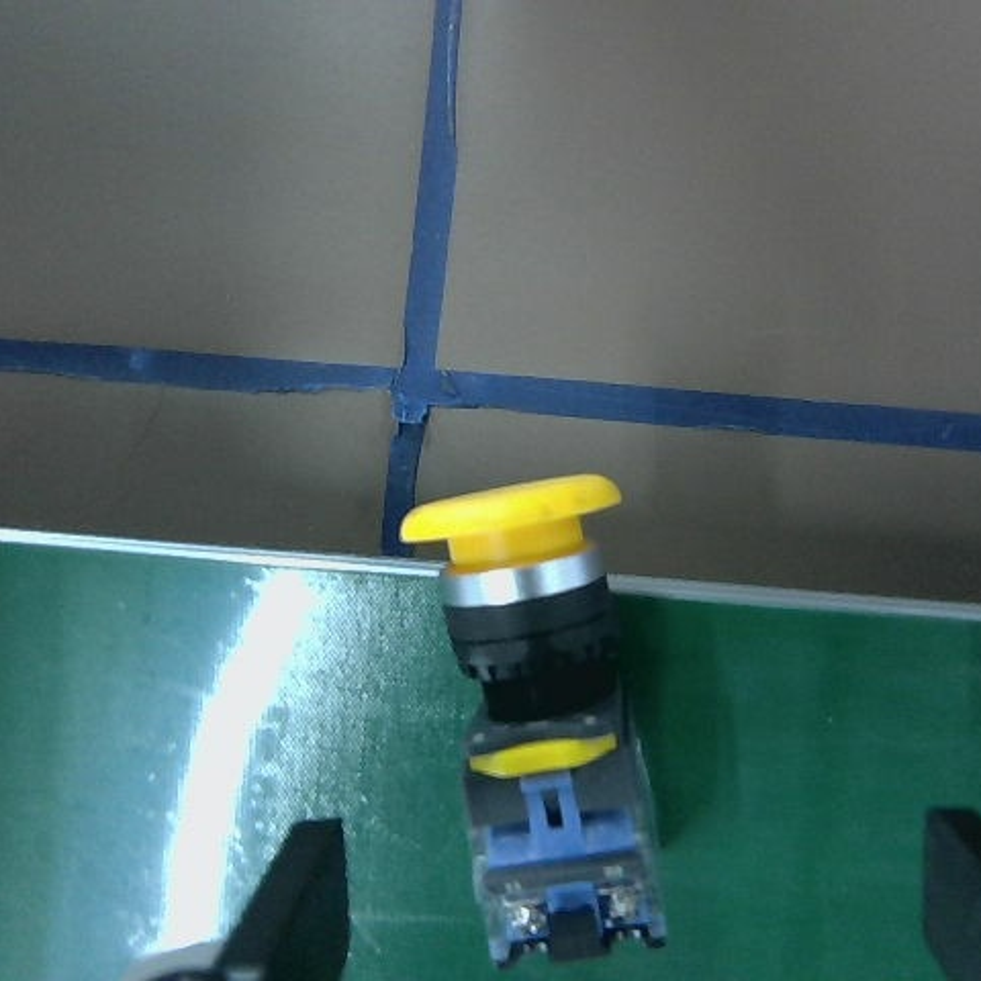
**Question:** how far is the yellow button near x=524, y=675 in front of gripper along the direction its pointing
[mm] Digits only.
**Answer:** 14

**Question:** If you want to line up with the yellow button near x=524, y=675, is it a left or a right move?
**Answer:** left

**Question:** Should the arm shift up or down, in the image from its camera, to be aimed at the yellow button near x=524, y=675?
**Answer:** up

